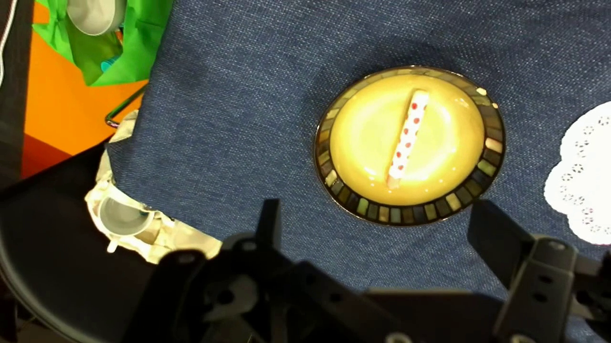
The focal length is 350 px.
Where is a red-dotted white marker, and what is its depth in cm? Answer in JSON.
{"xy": [418, 101], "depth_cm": 37.8}
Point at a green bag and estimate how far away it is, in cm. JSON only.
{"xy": [86, 50], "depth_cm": 88.0}
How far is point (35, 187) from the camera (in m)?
0.597
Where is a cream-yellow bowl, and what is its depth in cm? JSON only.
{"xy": [457, 154], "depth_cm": 40.3}
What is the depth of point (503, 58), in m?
0.360
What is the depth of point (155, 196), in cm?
52.3
